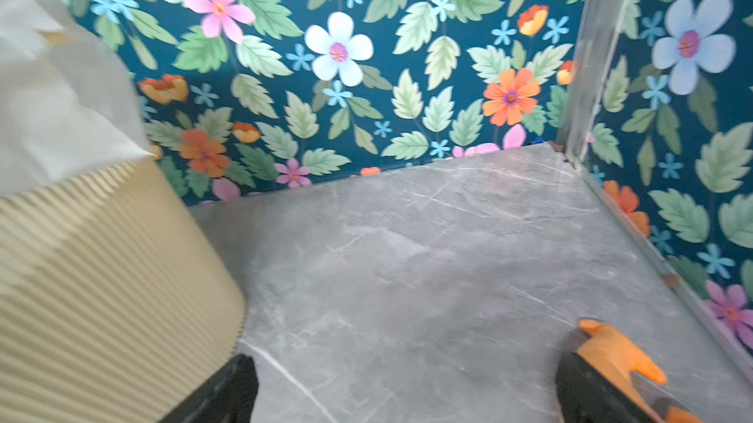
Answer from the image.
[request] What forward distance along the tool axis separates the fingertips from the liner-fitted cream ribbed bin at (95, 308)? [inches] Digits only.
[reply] 2.7
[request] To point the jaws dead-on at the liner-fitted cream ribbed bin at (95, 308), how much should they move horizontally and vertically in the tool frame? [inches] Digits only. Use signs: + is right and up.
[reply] [-6.9, -1.8]
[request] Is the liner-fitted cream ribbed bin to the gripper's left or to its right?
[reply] left
